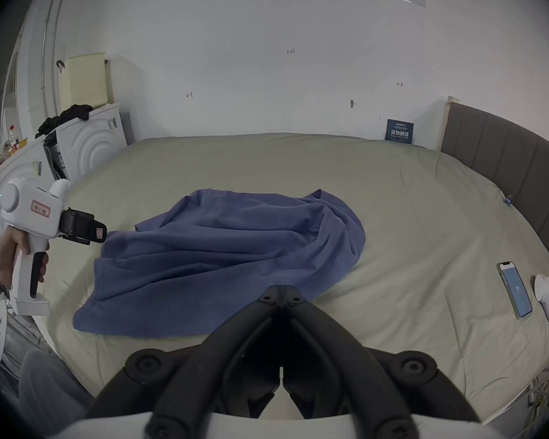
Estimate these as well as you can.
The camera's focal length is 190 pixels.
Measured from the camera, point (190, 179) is 54.0 cm away.
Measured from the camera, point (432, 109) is 72.6 cm away.
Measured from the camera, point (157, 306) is 22.4 cm away.
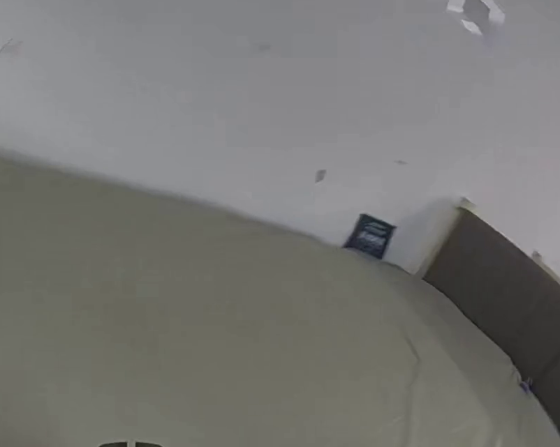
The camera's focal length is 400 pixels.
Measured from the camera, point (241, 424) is 43.9 cm away.
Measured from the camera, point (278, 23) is 101.7 cm away.
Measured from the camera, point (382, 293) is 112.4 cm away.
